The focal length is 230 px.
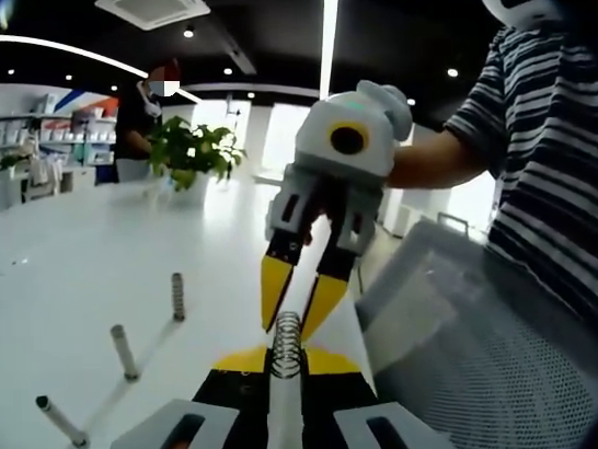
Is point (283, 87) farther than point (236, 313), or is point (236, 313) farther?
point (283, 87)

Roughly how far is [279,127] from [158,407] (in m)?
5.030

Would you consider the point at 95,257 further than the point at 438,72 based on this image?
No

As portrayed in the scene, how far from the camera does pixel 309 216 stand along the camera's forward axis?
6.91 inches

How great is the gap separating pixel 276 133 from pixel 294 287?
15.615 feet

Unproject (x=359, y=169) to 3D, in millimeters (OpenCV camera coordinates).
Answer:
(46, -42, 168)

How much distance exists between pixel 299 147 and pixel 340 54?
12.314 ft

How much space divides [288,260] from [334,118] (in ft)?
0.327

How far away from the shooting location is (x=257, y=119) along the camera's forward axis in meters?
4.582

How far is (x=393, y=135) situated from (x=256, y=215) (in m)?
0.706

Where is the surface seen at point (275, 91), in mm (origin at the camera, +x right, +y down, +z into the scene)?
(-468, -2829, 4323)

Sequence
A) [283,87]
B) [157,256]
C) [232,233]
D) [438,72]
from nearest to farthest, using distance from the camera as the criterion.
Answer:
[157,256]
[232,233]
[438,72]
[283,87]

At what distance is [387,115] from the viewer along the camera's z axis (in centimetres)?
14.8

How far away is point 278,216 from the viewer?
0.548 ft

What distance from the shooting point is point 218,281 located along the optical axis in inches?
13.02

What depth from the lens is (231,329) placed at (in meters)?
0.237

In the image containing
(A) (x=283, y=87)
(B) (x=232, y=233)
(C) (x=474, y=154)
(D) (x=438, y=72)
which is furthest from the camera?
(A) (x=283, y=87)

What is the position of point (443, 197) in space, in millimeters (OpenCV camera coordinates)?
(2719, -546, 3760)

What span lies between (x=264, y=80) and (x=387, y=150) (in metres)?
4.918

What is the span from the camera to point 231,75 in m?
4.000

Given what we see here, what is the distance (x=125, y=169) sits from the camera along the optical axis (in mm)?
1082

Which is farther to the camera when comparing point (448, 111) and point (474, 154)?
point (448, 111)

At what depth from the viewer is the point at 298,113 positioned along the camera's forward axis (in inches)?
180.20
